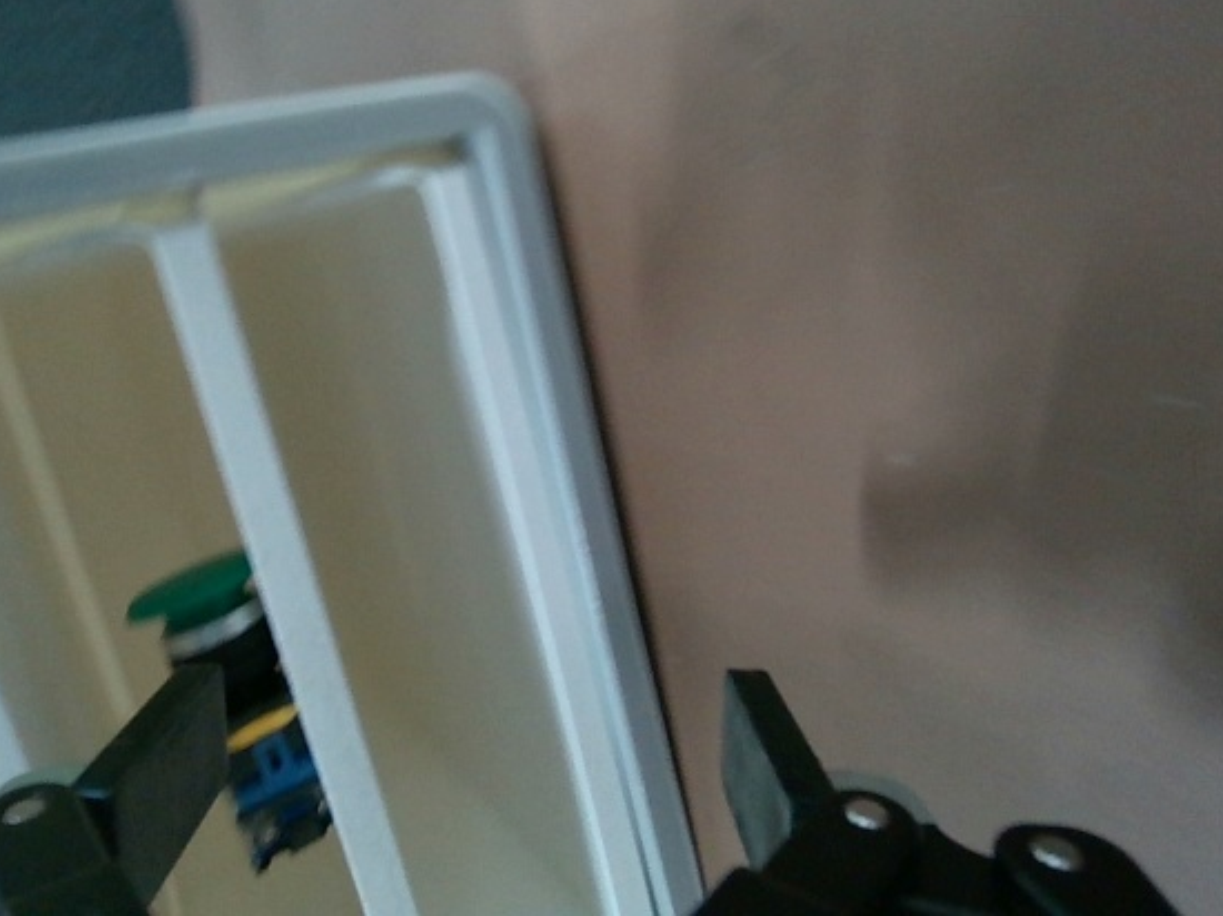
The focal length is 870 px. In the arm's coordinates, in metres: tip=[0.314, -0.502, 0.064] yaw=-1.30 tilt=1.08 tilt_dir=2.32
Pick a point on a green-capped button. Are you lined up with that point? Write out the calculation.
Green-capped button: at (221, 628)
Spot straight below the gripper: (747, 582)
Gap right in the image: about -0.079 m
Gap up in the image: about -0.025 m
Image right, in the arm's axes = (cos(yaw), sin(yaw)) = (cos(-1.30), sin(-1.30)) = (0.267, -0.964)
Image up, in the arm's axes = (-sin(yaw), cos(yaw)) = (0.964, 0.267)
Move = gap right * image right + gap up * image up = -0.079 * (0.267, -0.964) + (-0.025) * (0.964, 0.267) = (-0.045, 0.069) m
New position = tip + move = (0.314, -0.502) + (-0.045, 0.069) = (0.269, -0.433) m
Length of the move = sqrt((-0.045)^2 + 0.069^2) = 0.082 m
Lined up (within 0.02 m)? 0.082 >= 0.02, so no
